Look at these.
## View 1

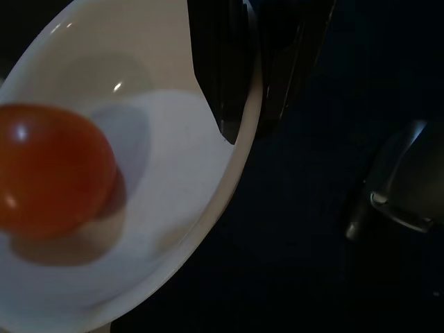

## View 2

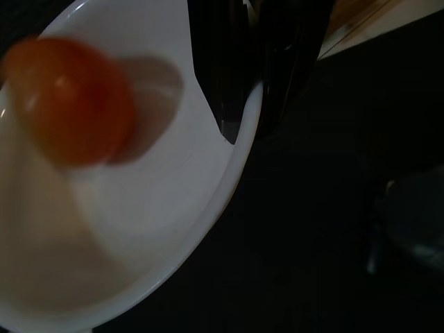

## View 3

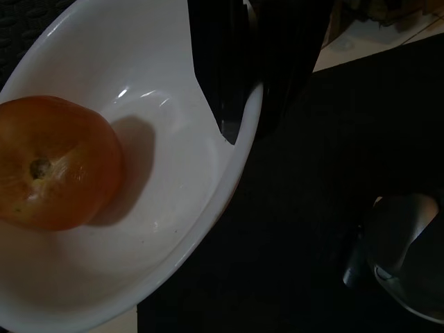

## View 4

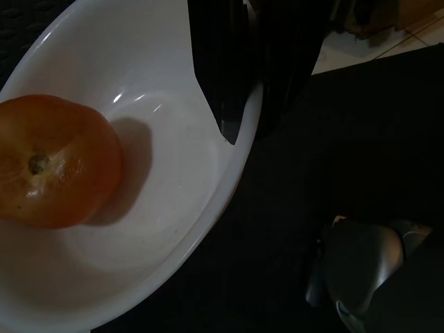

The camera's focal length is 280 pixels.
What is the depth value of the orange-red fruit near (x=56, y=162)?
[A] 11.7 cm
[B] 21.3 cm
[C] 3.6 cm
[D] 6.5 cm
A
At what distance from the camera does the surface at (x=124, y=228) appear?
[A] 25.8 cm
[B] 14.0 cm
B
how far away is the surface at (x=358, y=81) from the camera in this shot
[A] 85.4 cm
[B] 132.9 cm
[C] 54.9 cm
C
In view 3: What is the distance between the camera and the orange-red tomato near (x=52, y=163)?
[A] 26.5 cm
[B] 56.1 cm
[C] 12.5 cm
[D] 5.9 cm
C
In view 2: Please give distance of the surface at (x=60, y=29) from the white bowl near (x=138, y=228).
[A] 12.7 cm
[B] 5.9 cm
A
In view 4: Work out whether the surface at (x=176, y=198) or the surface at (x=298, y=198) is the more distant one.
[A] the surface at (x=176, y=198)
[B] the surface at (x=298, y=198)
B
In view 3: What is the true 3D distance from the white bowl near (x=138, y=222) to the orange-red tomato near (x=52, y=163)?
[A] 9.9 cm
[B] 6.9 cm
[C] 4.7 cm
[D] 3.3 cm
C
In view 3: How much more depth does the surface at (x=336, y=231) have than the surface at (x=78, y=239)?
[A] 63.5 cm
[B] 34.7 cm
B
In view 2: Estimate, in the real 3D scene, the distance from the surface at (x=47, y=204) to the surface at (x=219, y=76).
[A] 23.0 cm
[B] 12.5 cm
B
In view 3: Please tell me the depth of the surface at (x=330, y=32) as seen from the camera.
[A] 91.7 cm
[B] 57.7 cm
B
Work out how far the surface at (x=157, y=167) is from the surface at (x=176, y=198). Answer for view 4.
2.0 cm
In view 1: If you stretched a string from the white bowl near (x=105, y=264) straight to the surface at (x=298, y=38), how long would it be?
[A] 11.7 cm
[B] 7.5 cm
A
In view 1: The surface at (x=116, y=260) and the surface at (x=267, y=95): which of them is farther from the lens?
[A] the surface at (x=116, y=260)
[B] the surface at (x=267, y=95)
A
